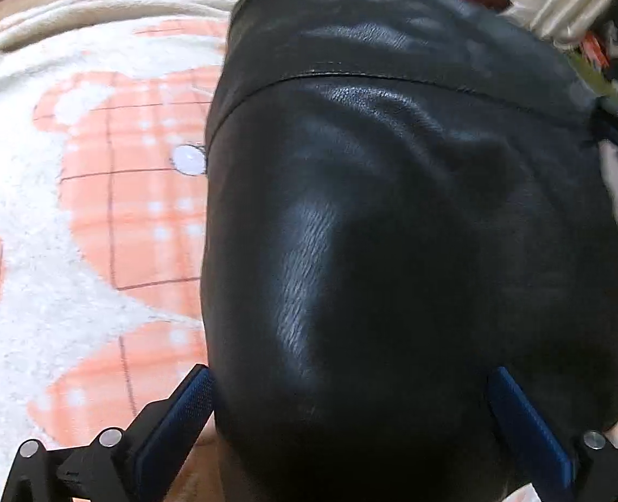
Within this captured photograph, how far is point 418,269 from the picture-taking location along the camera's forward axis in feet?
0.32

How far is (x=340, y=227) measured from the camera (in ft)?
0.31

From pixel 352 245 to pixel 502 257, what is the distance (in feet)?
0.20

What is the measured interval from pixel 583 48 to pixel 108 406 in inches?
84.59

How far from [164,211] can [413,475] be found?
0.573 ft

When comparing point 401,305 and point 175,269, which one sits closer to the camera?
point 401,305

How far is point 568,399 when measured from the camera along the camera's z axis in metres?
0.10

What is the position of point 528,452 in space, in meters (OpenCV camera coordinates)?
(0.059, 0.055, 0.064)

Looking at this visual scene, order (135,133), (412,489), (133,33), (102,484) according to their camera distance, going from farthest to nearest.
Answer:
(133,33), (135,133), (412,489), (102,484)

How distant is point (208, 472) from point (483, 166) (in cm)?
17.0

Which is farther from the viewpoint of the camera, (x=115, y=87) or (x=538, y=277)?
(x=115, y=87)

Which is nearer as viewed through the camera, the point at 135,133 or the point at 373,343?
the point at 373,343

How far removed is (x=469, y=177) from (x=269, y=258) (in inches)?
3.17

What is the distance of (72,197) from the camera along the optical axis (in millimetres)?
160

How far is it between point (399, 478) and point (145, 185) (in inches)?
7.65

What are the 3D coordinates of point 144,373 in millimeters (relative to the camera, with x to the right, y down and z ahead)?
(-75, 53, 129)

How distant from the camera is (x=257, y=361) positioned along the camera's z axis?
0.08 m

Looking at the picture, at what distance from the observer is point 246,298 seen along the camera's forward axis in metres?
0.09

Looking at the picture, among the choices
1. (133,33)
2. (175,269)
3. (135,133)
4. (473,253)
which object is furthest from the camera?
(133,33)

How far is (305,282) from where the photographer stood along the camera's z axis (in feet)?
0.29

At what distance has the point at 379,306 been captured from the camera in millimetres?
90

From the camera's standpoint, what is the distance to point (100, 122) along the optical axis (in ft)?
0.65

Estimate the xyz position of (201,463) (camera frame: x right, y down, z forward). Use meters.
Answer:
(-0.049, 0.088, 0.115)
